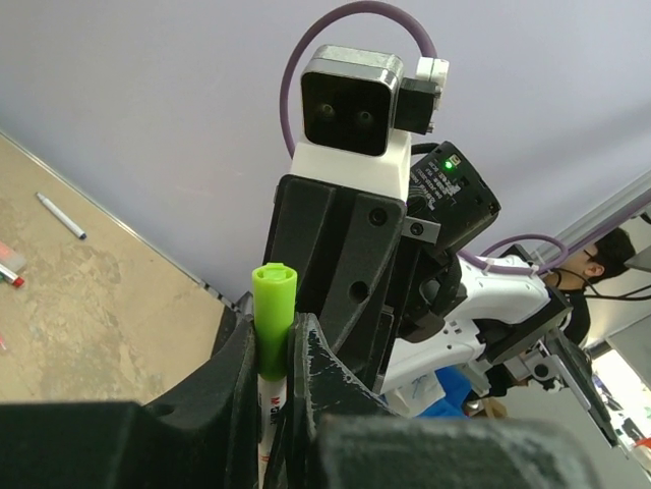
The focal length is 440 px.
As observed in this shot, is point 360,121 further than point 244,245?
No

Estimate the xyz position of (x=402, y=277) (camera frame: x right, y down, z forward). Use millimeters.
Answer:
(37, 16, 215)

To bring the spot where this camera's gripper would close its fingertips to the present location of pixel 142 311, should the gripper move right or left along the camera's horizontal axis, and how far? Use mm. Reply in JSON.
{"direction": "left", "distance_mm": 232}

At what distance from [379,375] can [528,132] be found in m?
0.572

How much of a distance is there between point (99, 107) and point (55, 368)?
1.272 feet

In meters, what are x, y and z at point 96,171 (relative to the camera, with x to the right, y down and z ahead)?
(-0.364, -0.115, 0.674)

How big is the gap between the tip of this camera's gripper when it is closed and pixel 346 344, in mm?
59

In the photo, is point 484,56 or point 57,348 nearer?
point 57,348

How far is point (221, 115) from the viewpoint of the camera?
2.095ft

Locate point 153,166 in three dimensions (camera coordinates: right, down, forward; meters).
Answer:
(-0.271, -0.122, 0.673)

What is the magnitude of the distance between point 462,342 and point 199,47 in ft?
1.682

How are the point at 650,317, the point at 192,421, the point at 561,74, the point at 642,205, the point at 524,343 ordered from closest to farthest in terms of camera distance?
the point at 192,421
the point at 524,343
the point at 561,74
the point at 642,205
the point at 650,317

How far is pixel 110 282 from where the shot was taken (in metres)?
0.564

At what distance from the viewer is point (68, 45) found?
58.8 cm

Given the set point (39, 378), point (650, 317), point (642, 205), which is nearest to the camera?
point (39, 378)

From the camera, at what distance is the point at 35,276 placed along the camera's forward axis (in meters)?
0.481

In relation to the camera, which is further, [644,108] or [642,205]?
[642,205]

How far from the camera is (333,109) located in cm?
19.7

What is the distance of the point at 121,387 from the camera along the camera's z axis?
1.562 ft

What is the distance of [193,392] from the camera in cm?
8.0

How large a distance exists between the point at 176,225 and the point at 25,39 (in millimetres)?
332

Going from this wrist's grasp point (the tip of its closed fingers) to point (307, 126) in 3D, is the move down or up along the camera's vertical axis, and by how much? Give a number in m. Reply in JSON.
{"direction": "up", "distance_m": 0.081}

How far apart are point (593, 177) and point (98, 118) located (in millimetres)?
764

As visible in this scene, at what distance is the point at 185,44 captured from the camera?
0.592 metres

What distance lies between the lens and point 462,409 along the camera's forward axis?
3.037 feet

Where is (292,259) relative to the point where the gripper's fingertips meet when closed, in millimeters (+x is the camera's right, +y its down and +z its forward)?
(1, -19, 38)

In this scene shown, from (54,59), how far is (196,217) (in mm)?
299
